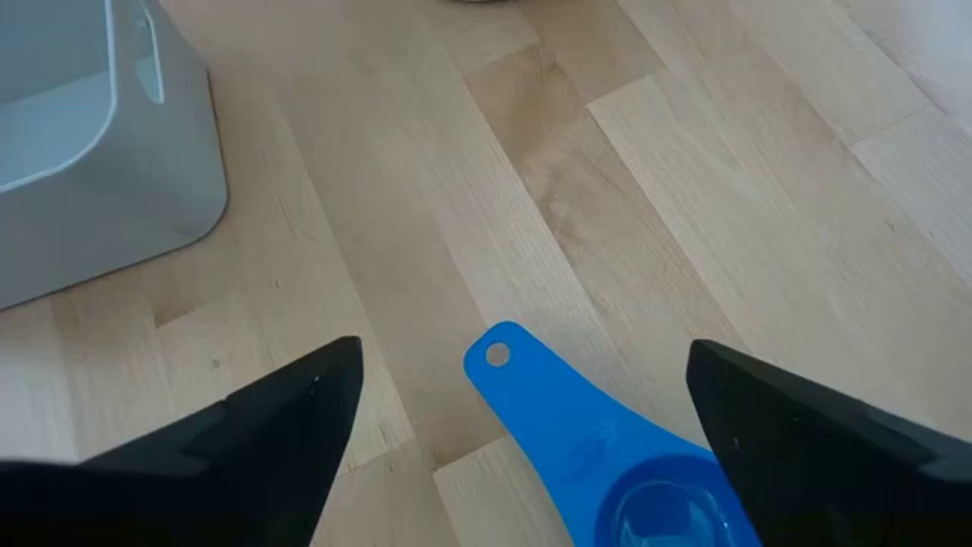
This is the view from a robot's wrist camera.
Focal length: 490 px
offset from gripper axis to the blue measuring cup: 5 cm to the right, 8 cm down.
fingers to the blue measuring cup forward along the approach axis: 4 cm.
